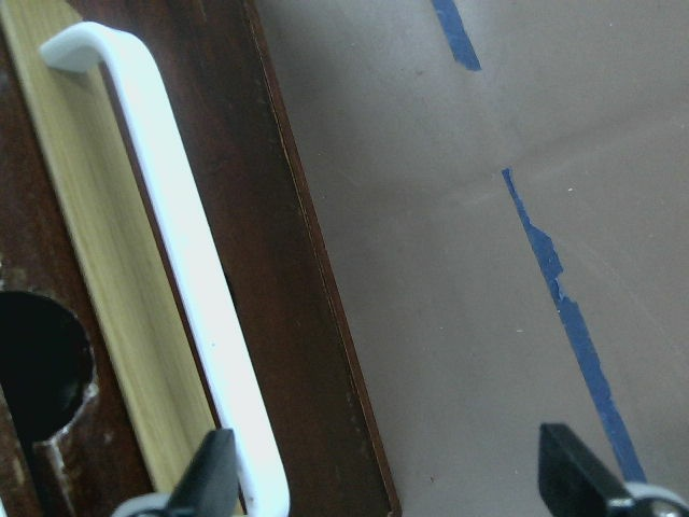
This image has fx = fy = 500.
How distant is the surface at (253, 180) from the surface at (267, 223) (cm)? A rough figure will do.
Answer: Measured in 3D, the distance from the surface at (267, 223) to the surface at (253, 180) is 2 cm.
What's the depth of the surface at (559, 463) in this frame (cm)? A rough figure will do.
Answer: From where the picture was taken, the surface at (559, 463) is about 13 cm away.
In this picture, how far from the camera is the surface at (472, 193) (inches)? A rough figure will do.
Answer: The estimated depth of the surface at (472, 193) from the camera is 10 in.
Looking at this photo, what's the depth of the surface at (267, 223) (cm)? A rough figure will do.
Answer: Along the camera's viewing axis, the surface at (267, 223) is 26 cm out.
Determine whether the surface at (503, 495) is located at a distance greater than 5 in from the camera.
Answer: yes
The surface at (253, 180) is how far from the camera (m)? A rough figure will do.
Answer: The depth of the surface at (253, 180) is 0.26 m.
